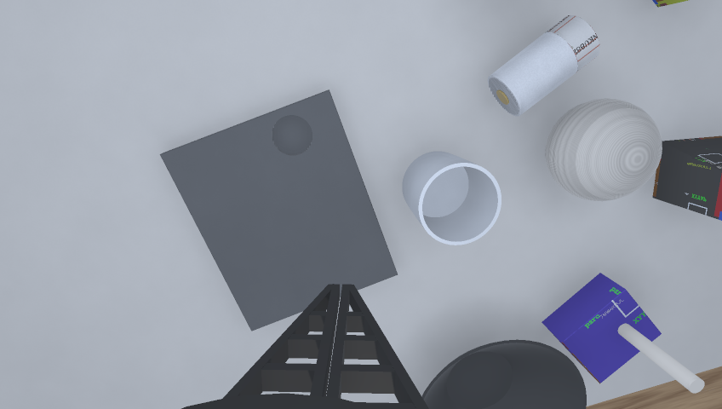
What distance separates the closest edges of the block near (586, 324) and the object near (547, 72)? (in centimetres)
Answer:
About 15.8 cm
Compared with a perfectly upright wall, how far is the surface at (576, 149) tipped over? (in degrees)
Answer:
About 29°
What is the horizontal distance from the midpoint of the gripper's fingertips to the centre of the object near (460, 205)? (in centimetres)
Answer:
About 7.9 cm
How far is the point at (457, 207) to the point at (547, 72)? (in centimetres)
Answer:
About 10.6 cm
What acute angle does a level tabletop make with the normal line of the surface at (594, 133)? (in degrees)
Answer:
About 40°
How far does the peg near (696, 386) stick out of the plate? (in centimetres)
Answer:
About 6.4 cm
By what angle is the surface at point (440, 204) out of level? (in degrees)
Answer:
About 0°
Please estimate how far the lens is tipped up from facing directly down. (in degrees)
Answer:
About 17°
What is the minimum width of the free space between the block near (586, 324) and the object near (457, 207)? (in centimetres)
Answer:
About 12.7 cm
